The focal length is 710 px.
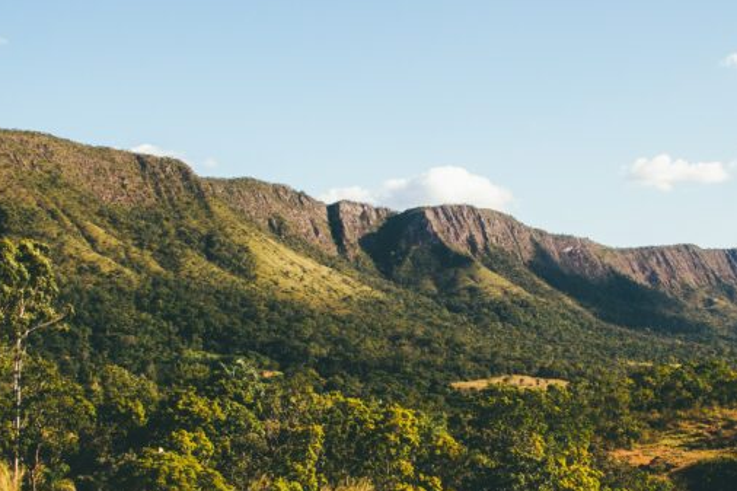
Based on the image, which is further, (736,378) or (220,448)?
(736,378)

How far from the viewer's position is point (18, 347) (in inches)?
1380

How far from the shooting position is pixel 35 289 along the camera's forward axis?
1378 inches

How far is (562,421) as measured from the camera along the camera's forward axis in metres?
53.4

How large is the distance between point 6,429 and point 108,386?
45.8 meters

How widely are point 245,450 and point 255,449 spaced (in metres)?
0.46

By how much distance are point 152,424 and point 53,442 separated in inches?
186

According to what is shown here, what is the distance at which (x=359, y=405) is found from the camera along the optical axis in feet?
122

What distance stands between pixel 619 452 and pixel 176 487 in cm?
3813

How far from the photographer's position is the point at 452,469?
37.2 metres

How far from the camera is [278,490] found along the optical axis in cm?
2698

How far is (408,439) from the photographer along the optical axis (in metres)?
34.4

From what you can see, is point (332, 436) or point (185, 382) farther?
point (185, 382)

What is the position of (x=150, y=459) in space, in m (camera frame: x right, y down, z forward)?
(-6.95, 7.21, 25.11)

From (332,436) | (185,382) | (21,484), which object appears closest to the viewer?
(21,484)

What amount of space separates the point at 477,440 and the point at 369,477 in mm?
8848

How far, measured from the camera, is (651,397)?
65.5 metres

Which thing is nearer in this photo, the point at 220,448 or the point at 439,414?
the point at 220,448

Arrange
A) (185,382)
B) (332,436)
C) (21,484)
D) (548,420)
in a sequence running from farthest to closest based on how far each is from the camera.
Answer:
(185,382), (548,420), (332,436), (21,484)

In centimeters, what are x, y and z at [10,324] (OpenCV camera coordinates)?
(-1497, 363, 3454)

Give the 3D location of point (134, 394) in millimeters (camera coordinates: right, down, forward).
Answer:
(-16859, 11427, 57443)

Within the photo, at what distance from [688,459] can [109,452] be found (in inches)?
1519

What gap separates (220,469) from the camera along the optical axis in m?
31.3
